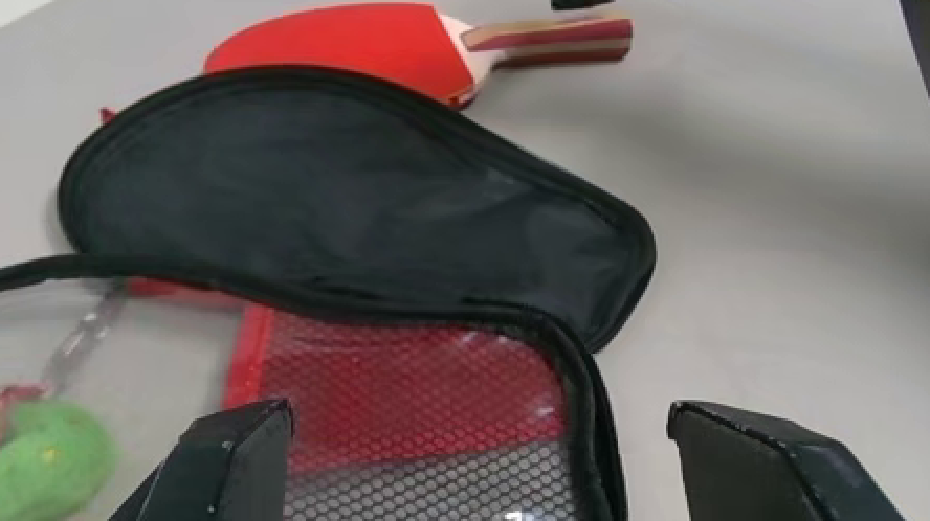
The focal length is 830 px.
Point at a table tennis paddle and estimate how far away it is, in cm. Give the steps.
Position in the image: (409, 44)
Opposite edges: (221, 44), (573, 62)
Span in pixels = sqrt((573 - 221)**2 + (62 - 44)**2) = 352 px
Actual span ~ 20.4 cm
Depth = focal length * actual span / span in pixels = 830 * 20.4 / 352 = 48.1 cm
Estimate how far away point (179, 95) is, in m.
0.406
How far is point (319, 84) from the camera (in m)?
0.415
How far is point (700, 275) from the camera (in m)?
0.323
